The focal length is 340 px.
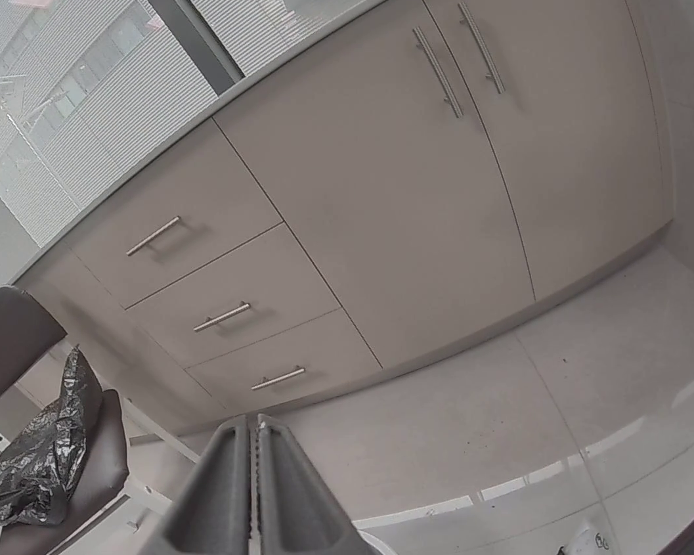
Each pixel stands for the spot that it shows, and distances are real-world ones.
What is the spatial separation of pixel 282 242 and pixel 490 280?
427 mm

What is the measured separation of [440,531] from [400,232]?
57.1 centimetres

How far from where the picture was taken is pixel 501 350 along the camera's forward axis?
2.765ft

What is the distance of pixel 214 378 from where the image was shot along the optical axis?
819 millimetres

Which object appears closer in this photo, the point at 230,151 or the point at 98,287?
the point at 230,151

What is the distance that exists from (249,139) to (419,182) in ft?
0.958

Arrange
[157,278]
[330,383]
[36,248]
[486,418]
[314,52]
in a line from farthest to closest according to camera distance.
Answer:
[36,248], [330,383], [486,418], [157,278], [314,52]

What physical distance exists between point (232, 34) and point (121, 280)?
74.2 centimetres

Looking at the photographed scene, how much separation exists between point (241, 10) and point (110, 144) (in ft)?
2.007

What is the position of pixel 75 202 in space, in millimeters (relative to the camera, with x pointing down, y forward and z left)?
(-270, 981, 1004)

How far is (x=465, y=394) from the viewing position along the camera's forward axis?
2.637 feet

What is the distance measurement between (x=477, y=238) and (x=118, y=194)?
2.243 ft

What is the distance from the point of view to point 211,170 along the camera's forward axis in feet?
1.709

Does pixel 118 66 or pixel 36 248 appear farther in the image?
pixel 36 248

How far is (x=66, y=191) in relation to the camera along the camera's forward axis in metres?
0.952

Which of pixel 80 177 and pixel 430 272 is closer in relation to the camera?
pixel 430 272

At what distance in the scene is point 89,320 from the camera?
68.9 centimetres

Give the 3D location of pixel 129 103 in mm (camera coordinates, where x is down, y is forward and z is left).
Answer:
(-540, 812, 646)

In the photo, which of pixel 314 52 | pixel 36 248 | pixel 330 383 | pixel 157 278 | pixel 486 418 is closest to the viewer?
pixel 314 52

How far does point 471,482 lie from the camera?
64.1cm

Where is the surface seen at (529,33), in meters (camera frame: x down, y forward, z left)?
(-0.365, 0.451, -0.316)

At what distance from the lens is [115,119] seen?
83.4cm

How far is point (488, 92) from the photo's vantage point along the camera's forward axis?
499 mm
